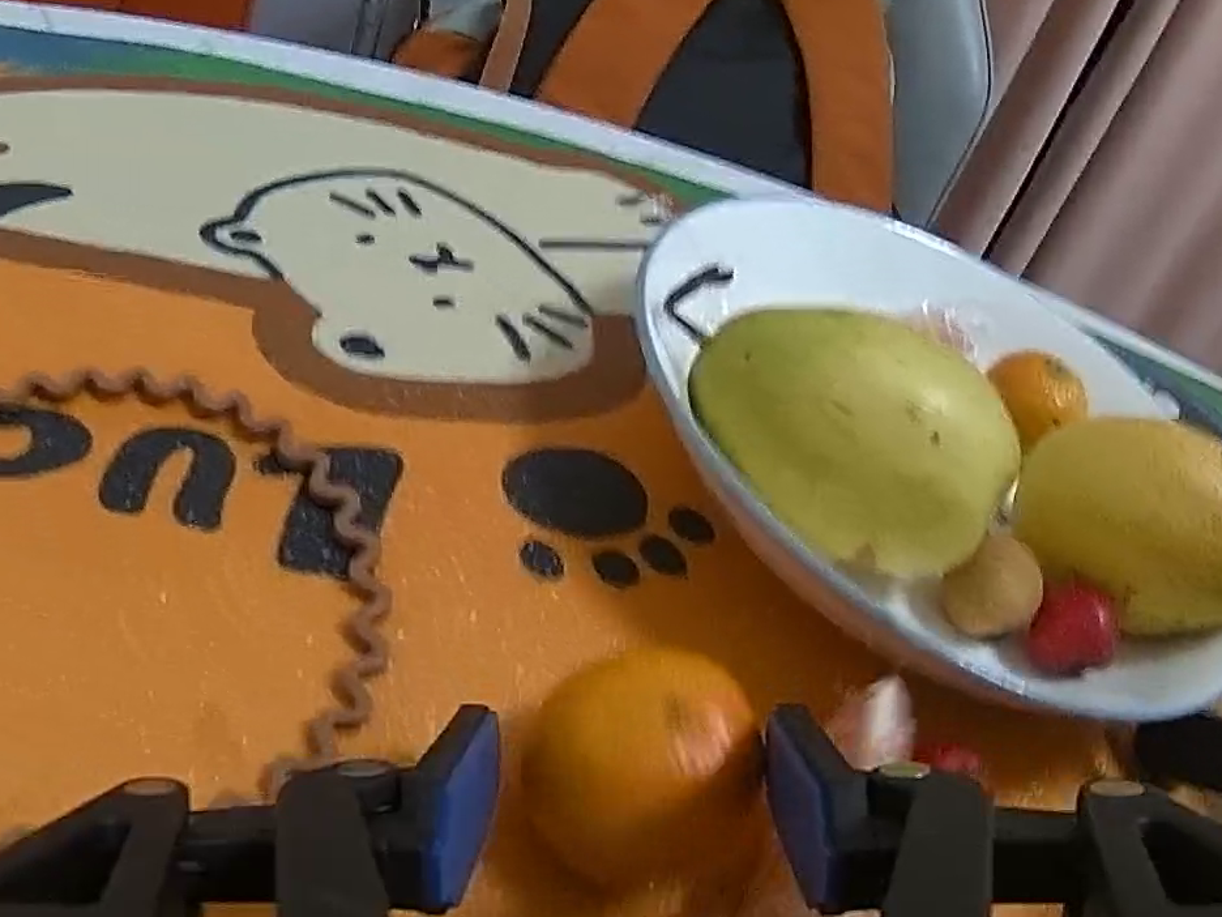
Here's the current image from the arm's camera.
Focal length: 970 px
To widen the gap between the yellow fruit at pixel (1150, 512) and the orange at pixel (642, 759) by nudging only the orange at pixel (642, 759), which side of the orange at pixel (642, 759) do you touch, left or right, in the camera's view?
right
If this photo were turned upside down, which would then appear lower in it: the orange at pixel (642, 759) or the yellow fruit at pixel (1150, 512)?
the yellow fruit
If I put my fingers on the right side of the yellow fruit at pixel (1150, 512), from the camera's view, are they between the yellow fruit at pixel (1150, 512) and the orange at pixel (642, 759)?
no
